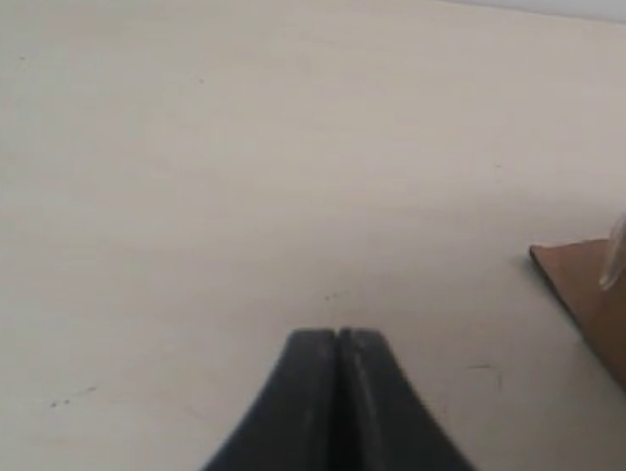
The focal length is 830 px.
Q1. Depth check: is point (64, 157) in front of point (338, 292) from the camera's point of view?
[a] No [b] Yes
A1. a

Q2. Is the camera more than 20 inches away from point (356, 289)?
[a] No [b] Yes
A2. a

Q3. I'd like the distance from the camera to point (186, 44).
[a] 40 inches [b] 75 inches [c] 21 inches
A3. c

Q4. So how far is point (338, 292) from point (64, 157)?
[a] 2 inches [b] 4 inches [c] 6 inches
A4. c

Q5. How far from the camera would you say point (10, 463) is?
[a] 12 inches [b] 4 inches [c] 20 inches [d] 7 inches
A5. a

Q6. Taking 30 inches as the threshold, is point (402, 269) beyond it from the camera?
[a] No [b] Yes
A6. a

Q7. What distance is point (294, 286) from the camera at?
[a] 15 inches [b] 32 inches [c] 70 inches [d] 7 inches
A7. a

